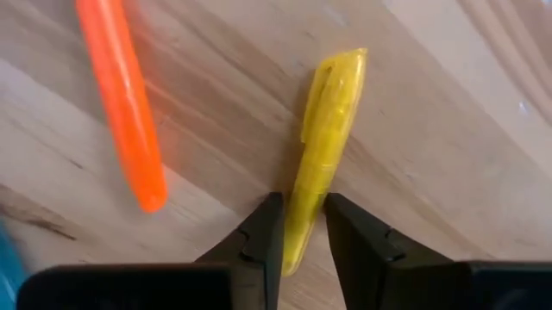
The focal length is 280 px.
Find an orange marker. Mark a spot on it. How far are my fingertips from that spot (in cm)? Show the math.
Where the fingertips would meet: pixel (307, 202), depth: about 10.9 cm
Orange marker: pixel (104, 25), depth: about 6.7 cm
Forward = object depth - fingertip depth = 6.7 - 10.9 = -4.2 cm
Right of the fingertips: about -5.3 cm
Down from the fingertips: about -5.0 cm
Total distance = sqrt(forward^2 + right^2 + down^2) = sqrt((-4.2)^2 + (-5.3)^2 + (-5.0)^2) = 8.4 cm
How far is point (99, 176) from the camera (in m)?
0.094
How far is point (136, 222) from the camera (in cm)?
10.2
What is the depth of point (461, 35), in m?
0.086
